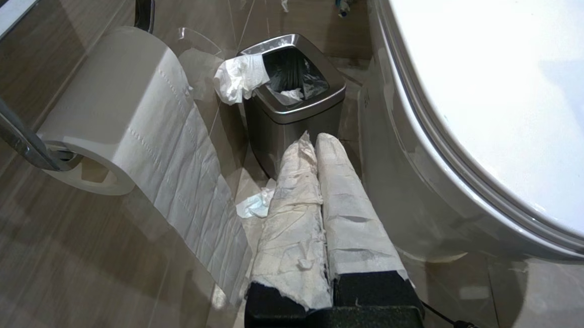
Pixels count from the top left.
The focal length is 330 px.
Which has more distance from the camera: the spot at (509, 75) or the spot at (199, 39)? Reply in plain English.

Depth comparison of the spot at (199, 39) and the spot at (509, 75): the farther is the spot at (199, 39).

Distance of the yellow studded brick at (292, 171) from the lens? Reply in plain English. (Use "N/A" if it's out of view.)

N/A

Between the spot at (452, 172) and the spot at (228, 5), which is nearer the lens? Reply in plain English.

Of the spot at (228, 5) and the spot at (452, 172), the camera is closer to the spot at (452, 172).

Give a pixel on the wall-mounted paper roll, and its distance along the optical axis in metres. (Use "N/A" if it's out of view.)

(116, 111), 0.202 meters

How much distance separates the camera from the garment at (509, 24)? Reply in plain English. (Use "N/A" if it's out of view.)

N/A

